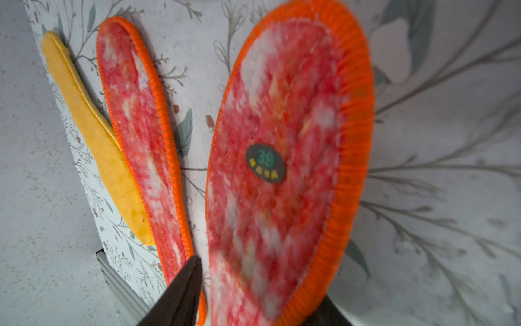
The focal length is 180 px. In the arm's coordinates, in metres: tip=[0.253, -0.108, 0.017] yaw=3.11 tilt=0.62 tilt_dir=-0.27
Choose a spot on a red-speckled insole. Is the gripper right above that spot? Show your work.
Red-speckled insole: at (282, 141)
Going straight down, the gripper lands at: (248, 264)
Gap right in the picture ≈ 0.015 m
Gap up in the picture ≈ 0.064 m
Picture right, in the arm's axes = (cos(yaw), sin(yaw)) = (cos(3.11), sin(3.11)) = (-1.000, 0.032)
Picture up, in the arm's axes = (-sin(yaw), cos(yaw)) = (-0.032, -1.000)
Move = gap right × picture right + gap up × picture up = 0.015 × (-1.000, 0.032) + 0.064 × (-0.032, -1.000) = (-0.017, -0.064) m
New position = tip + move = (0.253, -0.108) + (-0.017, -0.064) = (0.236, -0.172) m
Distance to move = √((-0.017)² + (-0.064)²) = 0.066 m
Lined up (within 0.02 m)? 0.066 ≥ 0.02, so no
